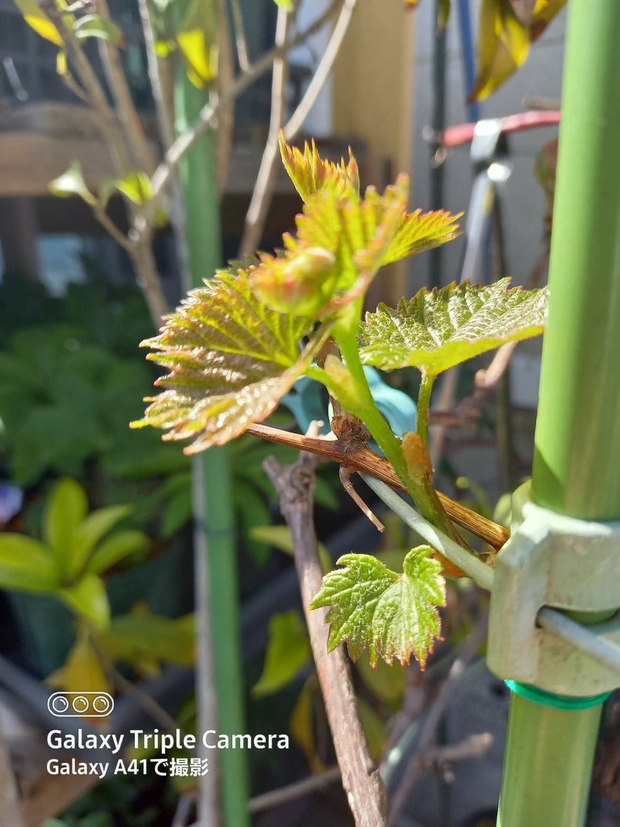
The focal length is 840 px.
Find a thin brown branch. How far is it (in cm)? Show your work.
Pixel: (384, 475)
Edge pixels: (251, 425), (508, 537)
Size in pixels = sqrt((508 - 251)^2 + (537 - 425)^2) = 280 px
Actual size: about 4.9 cm
Depth = focal length * actual size / size in pixels = 840 * 4.9 / 280 = 14.7 cm
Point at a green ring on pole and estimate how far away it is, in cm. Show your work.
Pixel: (554, 698)
Edge pixels: (503, 681), (603, 702)
Size in pixels = sqrt((603 - 503)^2 + (702 - 681)^2) = 102 px
Actual size: about 1.7 cm
Depth = focal length * actual size / size in pixels = 840 * 1.7 / 102 = 14.0 cm
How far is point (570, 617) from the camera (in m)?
0.133
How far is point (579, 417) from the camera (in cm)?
12.2
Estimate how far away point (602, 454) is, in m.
0.123
